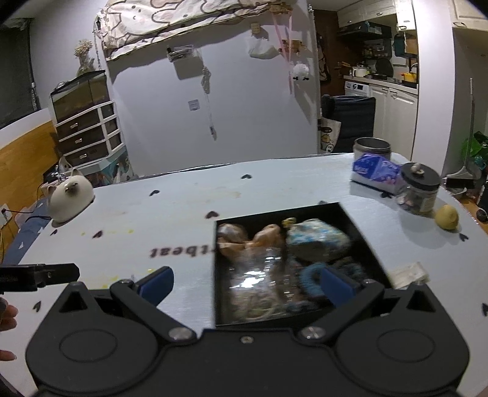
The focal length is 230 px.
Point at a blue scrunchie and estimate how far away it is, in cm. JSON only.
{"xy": [310, 277], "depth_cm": 24.2}
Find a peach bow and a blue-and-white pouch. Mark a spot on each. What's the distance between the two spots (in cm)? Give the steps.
Peach bow: at (268, 237), depth ≈ 32.2 cm
Blue-and-white pouch: at (317, 238), depth ≈ 28.1 cm
Offset across the image ≈ 6.0 cm
Depth offset = 32.2 - 28.1 = 4.1 cm
Straight-line distance = √(offset across the image² + depth offset²) = √(6.0² + 4.1²) = 7.3 cm
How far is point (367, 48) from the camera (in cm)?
235.3
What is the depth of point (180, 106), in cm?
113.4
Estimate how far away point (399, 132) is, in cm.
180.6
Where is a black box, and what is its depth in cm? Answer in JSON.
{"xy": [348, 222], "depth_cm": 31.8}
